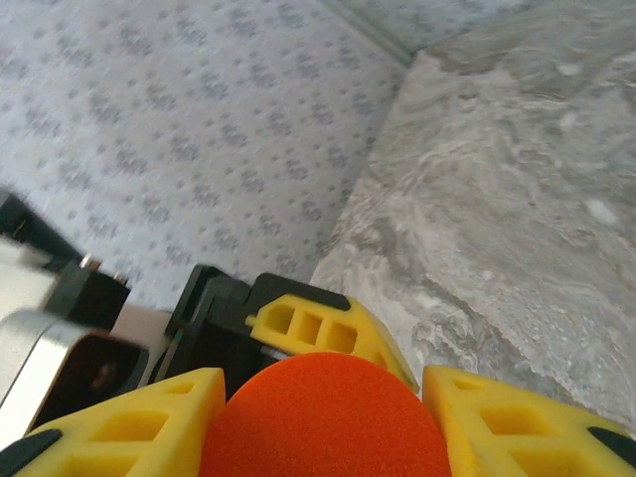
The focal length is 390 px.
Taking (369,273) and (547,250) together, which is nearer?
(547,250)

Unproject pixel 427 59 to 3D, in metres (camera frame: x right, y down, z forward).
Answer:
(0.189, -0.313, 0.671)

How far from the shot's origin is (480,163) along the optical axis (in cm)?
46.4

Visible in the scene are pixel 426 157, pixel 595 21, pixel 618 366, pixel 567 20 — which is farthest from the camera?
pixel 426 157

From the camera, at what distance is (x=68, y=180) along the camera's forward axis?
60.4 centimetres

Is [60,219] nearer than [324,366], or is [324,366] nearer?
[324,366]

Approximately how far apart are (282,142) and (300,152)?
0.128ft

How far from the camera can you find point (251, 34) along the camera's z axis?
0.659 m

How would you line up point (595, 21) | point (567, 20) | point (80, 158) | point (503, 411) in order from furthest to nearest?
point (80, 158) > point (567, 20) > point (595, 21) > point (503, 411)

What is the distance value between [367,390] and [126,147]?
2.167ft

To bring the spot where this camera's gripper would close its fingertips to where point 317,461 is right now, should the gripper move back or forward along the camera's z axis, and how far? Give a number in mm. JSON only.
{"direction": "back", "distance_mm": 23}

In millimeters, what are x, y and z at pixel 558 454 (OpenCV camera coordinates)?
(36, 33, 58)

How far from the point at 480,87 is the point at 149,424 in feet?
1.855

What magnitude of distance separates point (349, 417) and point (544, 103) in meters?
0.454

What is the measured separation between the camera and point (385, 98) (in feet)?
2.544

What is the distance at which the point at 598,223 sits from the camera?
1.051 ft

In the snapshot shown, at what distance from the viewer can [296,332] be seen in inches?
5.59

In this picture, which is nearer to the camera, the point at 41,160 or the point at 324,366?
the point at 324,366

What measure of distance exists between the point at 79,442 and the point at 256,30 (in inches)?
28.30

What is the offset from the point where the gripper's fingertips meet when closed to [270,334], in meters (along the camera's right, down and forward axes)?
(-0.019, 0.000, 0.051)

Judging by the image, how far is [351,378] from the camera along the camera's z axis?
7.9 cm

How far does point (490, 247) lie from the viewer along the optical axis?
0.405 metres

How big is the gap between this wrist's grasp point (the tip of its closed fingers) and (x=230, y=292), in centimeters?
7.6

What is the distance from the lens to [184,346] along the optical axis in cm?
15.5

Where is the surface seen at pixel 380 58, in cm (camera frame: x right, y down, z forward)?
(11.9, -35.3, 75.4)

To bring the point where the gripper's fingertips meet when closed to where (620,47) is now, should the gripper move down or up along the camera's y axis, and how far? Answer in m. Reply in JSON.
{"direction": "up", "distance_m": 0.218}
